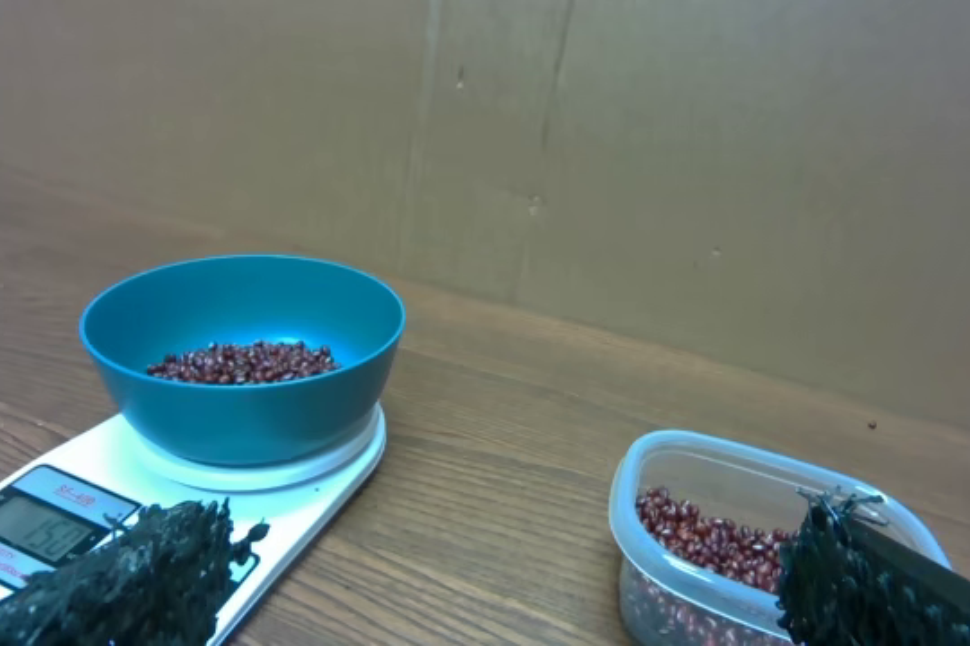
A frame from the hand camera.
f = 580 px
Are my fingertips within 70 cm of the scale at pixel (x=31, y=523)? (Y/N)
Y
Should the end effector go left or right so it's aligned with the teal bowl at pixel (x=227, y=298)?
left
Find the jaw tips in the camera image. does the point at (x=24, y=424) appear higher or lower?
higher
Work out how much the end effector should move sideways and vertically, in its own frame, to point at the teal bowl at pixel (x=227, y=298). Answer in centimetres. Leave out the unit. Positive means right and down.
(-20, 8)
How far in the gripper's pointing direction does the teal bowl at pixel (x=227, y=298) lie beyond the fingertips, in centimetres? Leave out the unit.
29
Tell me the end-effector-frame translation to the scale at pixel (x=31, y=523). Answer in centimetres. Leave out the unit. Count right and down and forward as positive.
(-24, 13, 14)
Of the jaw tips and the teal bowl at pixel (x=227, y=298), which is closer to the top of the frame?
the teal bowl at pixel (x=227, y=298)
